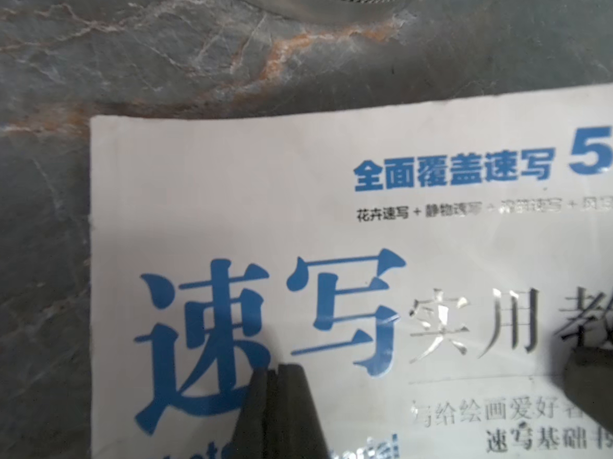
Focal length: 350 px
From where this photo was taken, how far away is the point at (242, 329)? 9.9 cm
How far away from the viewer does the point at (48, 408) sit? 8.6 cm
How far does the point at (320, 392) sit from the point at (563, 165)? 9.2 cm
